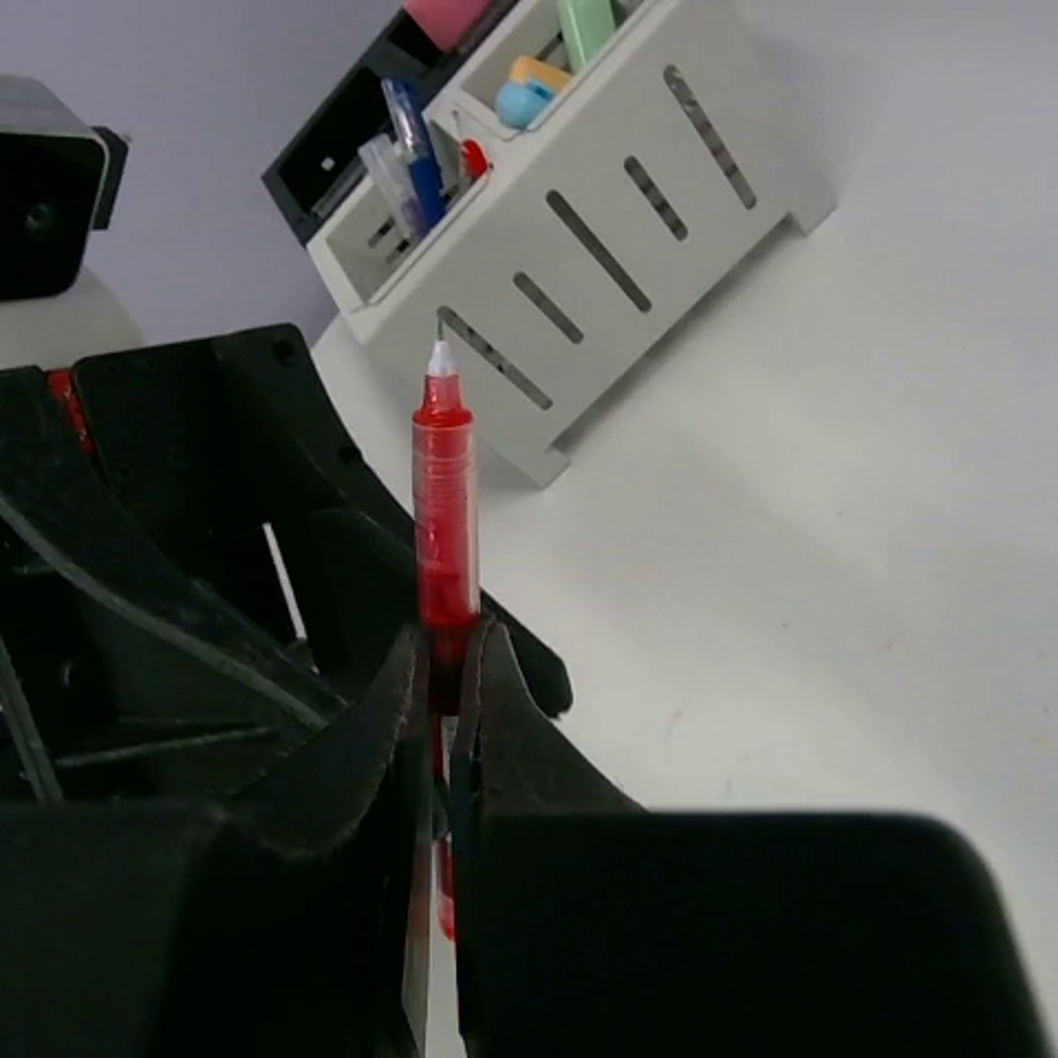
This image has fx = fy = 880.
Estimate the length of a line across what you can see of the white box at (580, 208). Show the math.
Physical size ≈ 14.8 cm
Edges: (455, 78), (683, 315)
Apparent size = √((683 - 455)² + (315 - 78)²) = 329 px
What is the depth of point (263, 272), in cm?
63.9
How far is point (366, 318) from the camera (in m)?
0.35
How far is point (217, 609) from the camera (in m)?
0.16
